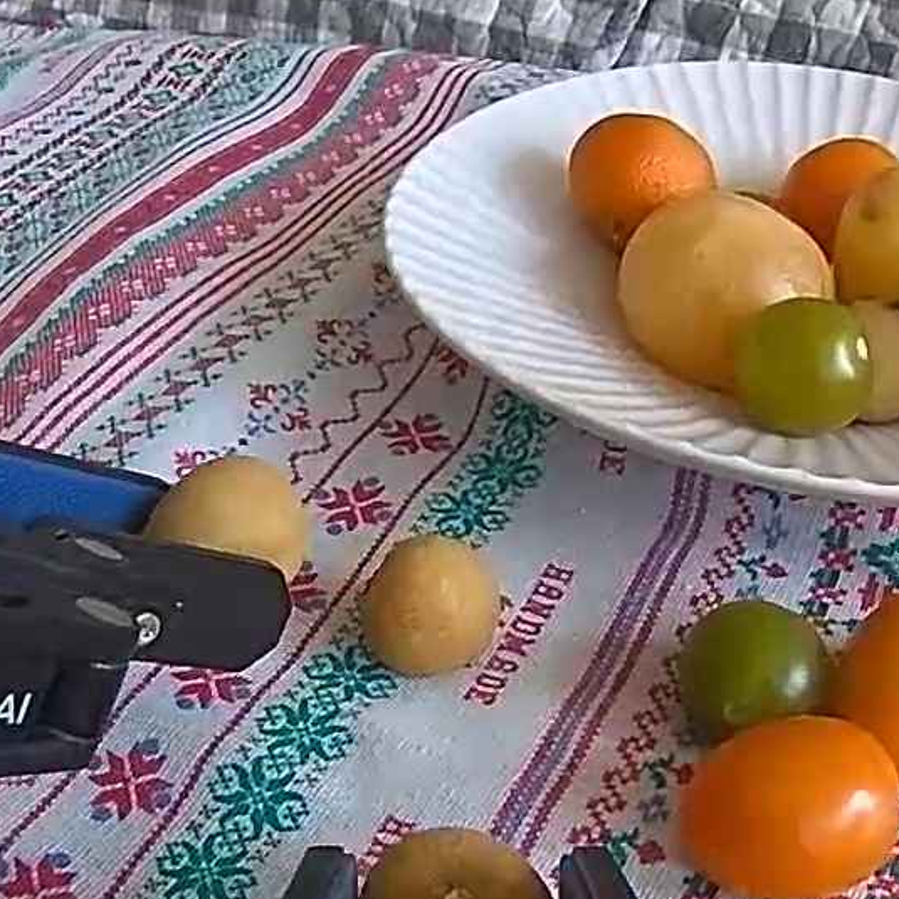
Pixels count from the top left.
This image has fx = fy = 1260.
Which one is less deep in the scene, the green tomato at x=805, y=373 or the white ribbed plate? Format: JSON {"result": "green tomato"}
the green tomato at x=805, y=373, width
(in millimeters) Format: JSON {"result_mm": 28}
